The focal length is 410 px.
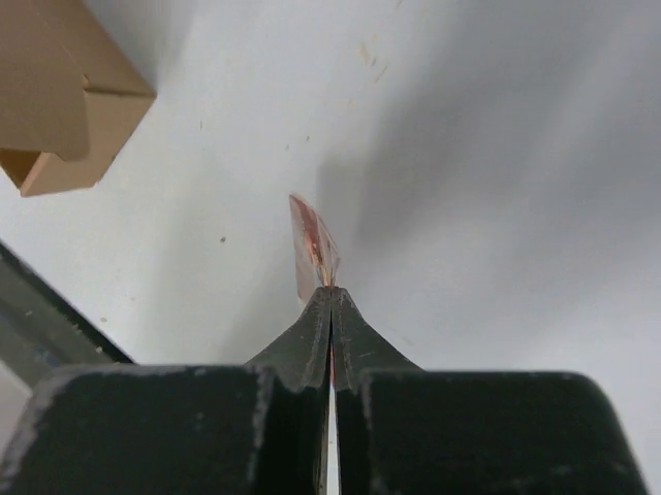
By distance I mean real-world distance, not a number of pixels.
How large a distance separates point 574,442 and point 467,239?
185 millimetres

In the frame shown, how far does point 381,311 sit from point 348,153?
0.093m

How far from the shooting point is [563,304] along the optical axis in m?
0.197

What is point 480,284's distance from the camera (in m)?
0.209

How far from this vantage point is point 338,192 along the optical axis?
22.6cm

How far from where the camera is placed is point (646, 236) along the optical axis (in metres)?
0.176

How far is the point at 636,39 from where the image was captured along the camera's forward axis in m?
0.161

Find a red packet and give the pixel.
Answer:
(310, 245)

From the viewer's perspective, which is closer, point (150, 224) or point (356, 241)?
point (356, 241)

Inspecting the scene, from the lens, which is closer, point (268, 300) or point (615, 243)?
point (615, 243)

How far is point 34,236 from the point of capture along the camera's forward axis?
1.134ft

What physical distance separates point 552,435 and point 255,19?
0.787 feet

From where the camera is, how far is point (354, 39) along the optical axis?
0.202m

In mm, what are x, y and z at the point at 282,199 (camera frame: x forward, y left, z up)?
(240, 29, 27)

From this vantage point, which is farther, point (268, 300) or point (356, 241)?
point (268, 300)

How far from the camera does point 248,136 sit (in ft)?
0.778

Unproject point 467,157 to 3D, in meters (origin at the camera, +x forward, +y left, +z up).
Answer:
(0.196, -0.067, 0.043)

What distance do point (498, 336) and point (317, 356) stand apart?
16.1cm
